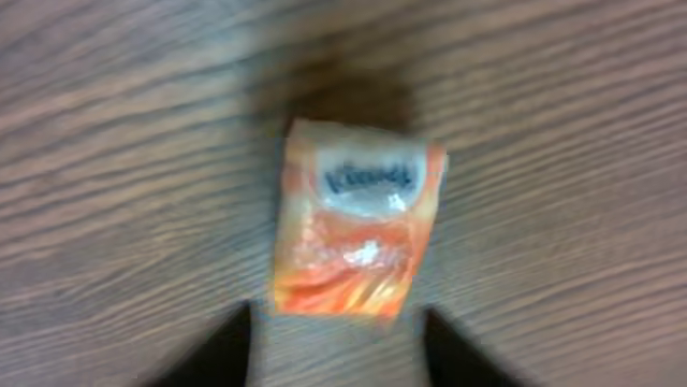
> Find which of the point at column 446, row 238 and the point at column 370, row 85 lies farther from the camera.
The point at column 446, row 238.
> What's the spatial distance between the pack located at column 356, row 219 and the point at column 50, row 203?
4.8 inches.
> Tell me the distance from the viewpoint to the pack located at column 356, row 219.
4.0 inches.
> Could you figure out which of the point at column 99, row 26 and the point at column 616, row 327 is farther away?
The point at column 616, row 327.
